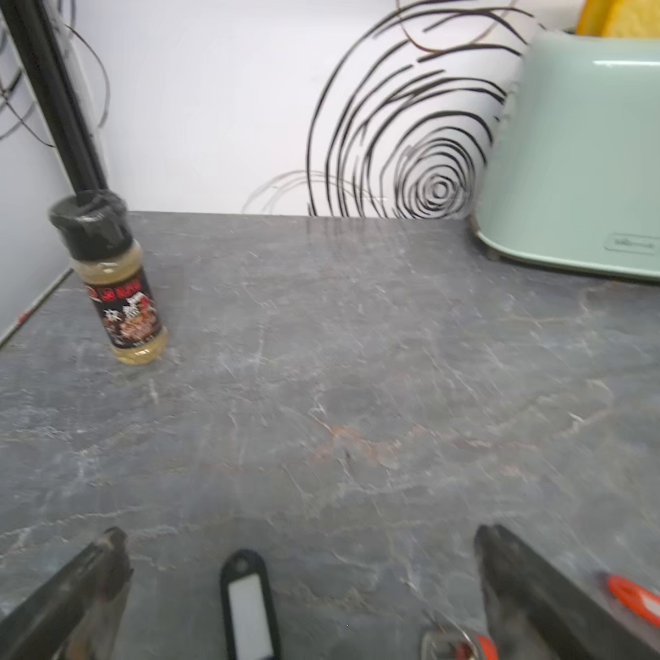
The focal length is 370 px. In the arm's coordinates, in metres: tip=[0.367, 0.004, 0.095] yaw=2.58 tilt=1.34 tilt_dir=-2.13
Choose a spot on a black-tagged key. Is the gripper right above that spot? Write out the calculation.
Black-tagged key: pixel (248, 605)
Where the gripper would land: (303, 641)
Gap right in the image ≈ -0.024 m
Gap up in the image ≈ 0.012 m
Image right, in the arm's axes = (cos(yaw), sin(yaw)) = (cos(2.58), sin(2.58)) = (-0.846, 0.533)
Image up, in the arm's axes = (-sin(yaw), cos(yaw)) = (-0.533, -0.846)
Move = gap right × image right + gap up × image up = -0.024 × (-0.846, 0.533) + 0.012 × (-0.533, -0.846) = (0.014, -0.023) m
Target = tip + move = (0.367, 0.004) + (0.014, -0.023) = (0.381, -0.019) m
Length of the move = √(0.014² + (-0.023)²) = 0.027 m
Lined up (within 0.02 m)? 0.027 ≥ 0.02, so no
